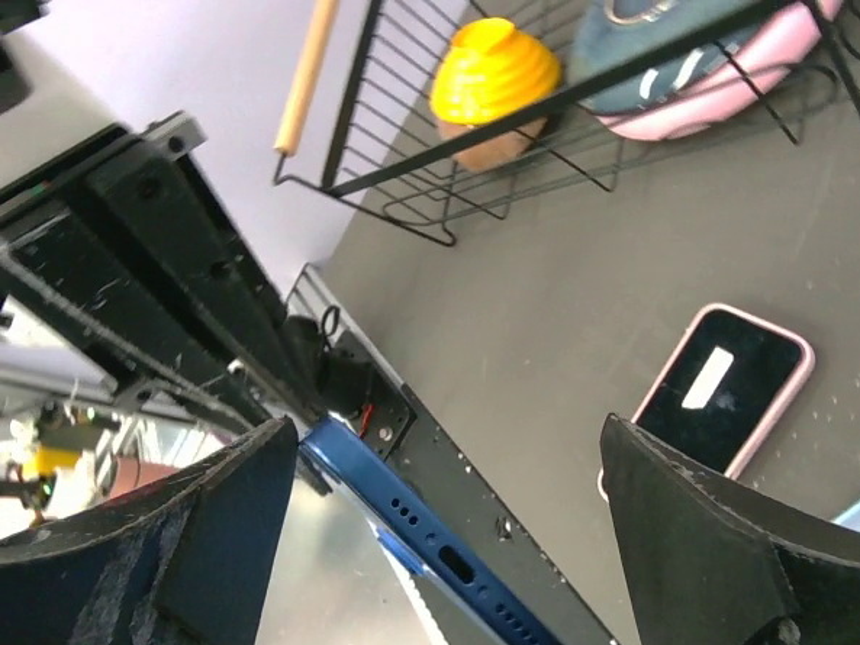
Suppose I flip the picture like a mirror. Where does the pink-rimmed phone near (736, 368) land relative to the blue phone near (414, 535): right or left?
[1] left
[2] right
[1] left
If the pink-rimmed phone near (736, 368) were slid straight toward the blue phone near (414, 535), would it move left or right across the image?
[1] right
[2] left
[2] left
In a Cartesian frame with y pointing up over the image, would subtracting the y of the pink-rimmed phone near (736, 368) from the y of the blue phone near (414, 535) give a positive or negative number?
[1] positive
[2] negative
[2] negative
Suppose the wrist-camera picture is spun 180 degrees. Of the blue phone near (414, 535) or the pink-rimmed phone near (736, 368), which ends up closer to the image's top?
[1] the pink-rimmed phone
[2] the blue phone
[2] the blue phone
